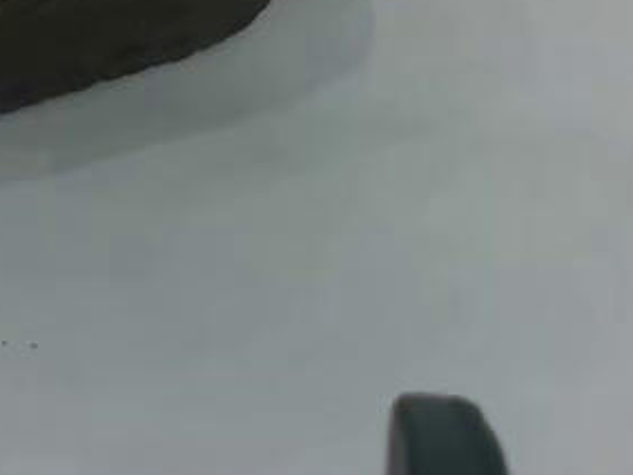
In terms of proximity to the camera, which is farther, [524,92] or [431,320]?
[524,92]

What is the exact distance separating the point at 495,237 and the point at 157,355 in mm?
131

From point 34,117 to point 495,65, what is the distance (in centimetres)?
18.0

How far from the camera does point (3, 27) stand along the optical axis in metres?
0.393

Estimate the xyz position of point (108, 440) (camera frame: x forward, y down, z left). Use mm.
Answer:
(438, 66, 67)

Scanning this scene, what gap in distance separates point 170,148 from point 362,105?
0.076 m

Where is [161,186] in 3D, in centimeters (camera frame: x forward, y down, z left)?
(48.4, -1.8, 5.5)

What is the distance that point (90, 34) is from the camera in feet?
1.424

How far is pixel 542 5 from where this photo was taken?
553 mm

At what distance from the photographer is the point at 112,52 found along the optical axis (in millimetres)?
464

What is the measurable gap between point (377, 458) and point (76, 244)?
0.124m

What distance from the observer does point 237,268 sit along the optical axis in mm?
474

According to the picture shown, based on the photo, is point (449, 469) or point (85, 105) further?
point (85, 105)

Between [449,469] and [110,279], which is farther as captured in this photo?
[110,279]

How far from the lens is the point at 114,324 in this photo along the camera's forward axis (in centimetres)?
45.6

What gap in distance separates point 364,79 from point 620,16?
11.1 cm

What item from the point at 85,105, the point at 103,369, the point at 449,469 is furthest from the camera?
the point at 85,105

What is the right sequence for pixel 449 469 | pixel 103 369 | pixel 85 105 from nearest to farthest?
pixel 449 469 → pixel 103 369 → pixel 85 105

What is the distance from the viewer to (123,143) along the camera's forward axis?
0.489 meters

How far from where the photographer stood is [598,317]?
491 millimetres

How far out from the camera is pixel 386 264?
485 millimetres

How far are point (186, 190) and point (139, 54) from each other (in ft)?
0.170

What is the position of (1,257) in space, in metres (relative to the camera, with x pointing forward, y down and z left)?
(0.460, 0.007, 0.108)
